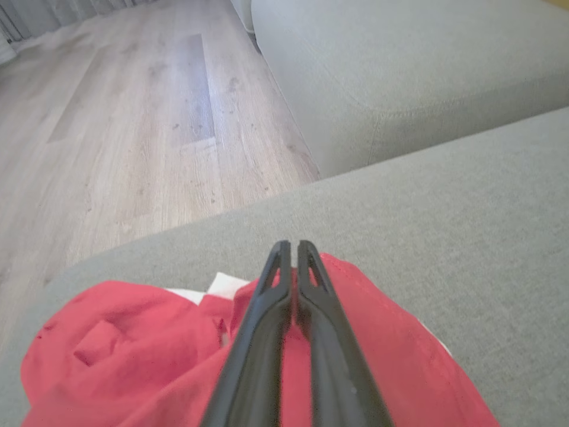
1. depth of the surface at (319, 113)
Use centimetres. Reply in plain English.
Its depth is about 57.2 cm.
2. For this image, is the camera closer to the surface at (267, 75) or not, when compared with the surface at (226, 228)? (yes/no)
no
3. Measure the surface at (67, 286) to the surface at (267, 75), straight line. Use centimetres. Reply in plain English.
roughly 125.7 cm
4. whats closer to the camera the surface at (294, 54) or the surface at (421, 211)
Reply in plain English.
Looks like the surface at (421, 211).
5. From the surface at (533, 181), how far is the surface at (226, 228)? Use centimetres. Reply in plain English.
Straight line: 28.6 cm.
